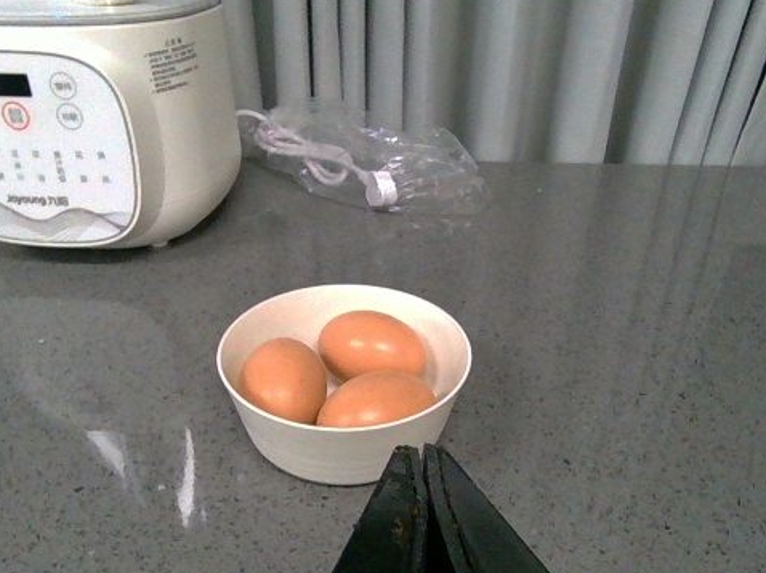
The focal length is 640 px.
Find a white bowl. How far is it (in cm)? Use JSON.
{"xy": [327, 456], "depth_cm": 27.1}
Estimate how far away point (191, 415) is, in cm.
33.7
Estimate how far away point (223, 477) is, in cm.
29.8
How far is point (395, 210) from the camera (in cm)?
57.7
